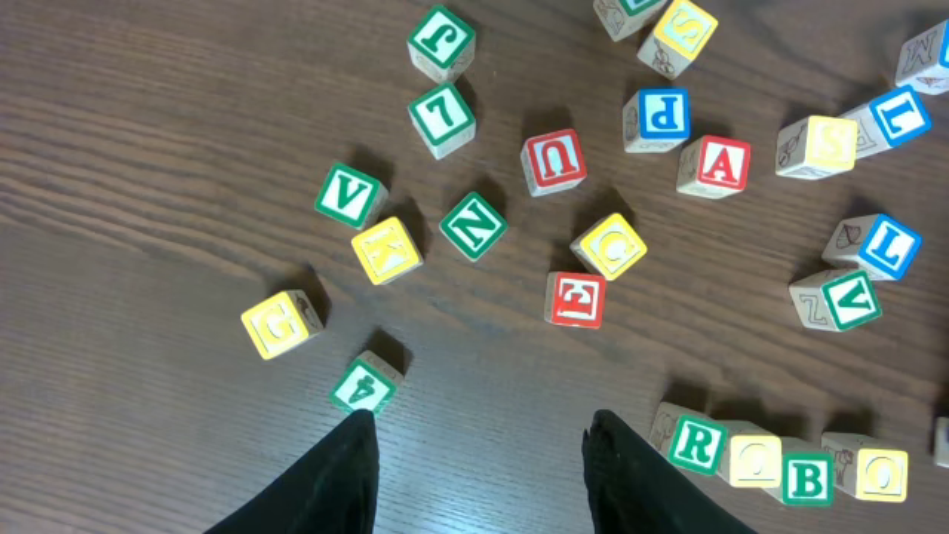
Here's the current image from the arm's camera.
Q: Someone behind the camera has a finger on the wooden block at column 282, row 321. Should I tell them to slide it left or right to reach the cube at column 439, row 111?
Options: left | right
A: right
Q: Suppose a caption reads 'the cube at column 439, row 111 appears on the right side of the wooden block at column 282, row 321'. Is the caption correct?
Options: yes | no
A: yes
